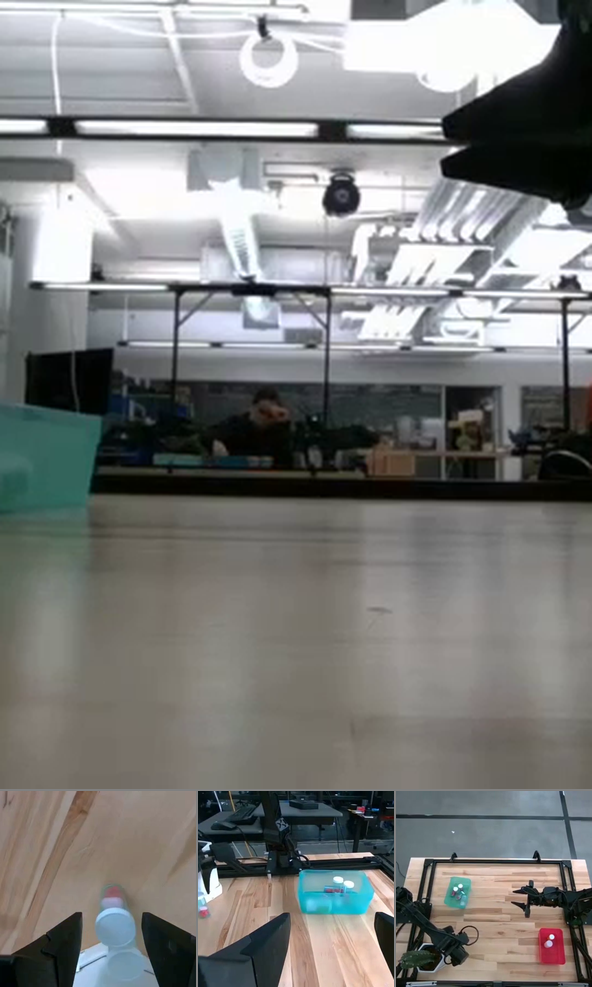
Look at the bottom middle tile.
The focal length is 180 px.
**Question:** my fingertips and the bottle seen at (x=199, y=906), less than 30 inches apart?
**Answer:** Yes.

